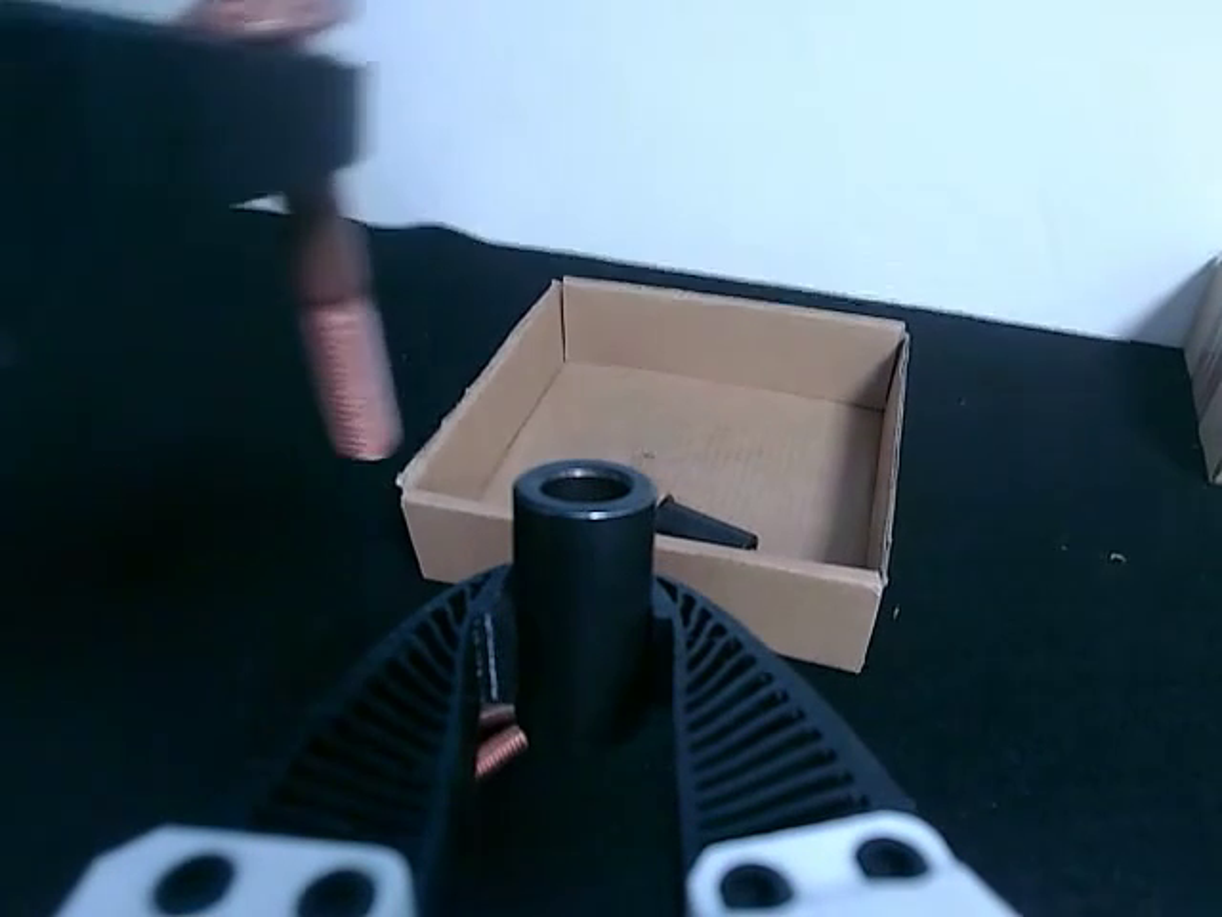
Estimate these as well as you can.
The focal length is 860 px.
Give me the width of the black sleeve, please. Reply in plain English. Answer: It measures about 0.018 metres.
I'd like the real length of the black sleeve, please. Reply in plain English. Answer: I'd put the black sleeve at 0.039 metres.
